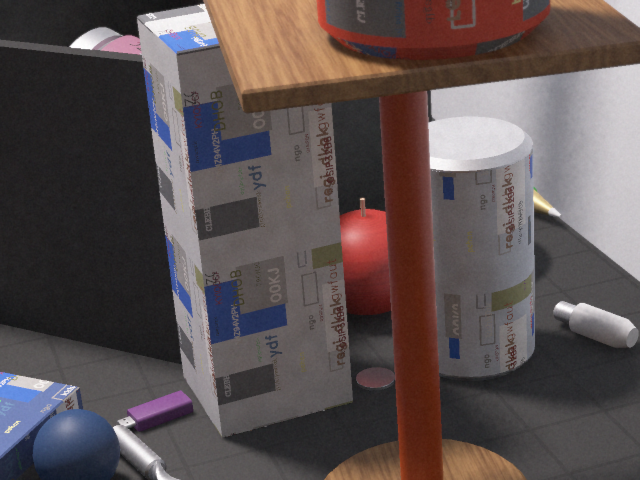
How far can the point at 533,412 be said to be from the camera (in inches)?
27.72

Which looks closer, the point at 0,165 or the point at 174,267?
the point at 174,267

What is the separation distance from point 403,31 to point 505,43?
3.6 centimetres

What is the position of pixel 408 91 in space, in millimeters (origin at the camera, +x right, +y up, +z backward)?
(29, 48, -465)

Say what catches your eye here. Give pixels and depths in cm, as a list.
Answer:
- can [482,246]: 69.8 cm
- box [246,234]: 66.4 cm

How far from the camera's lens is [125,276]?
30.10 inches

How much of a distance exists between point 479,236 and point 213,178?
136mm

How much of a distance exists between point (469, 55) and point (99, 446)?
0.916ft

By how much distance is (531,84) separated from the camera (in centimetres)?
160.3

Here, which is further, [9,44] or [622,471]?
[9,44]

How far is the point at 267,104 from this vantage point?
45.9cm

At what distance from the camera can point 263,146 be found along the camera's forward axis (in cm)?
65.1

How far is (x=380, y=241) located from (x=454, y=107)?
1082 mm

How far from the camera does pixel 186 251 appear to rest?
0.69 metres

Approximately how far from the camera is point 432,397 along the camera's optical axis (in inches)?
23.79

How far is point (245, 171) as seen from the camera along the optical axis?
2.139 feet

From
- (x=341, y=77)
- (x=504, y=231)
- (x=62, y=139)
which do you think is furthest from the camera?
(x=62, y=139)

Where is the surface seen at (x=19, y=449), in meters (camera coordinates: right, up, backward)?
(-0.139, -0.097, -0.665)
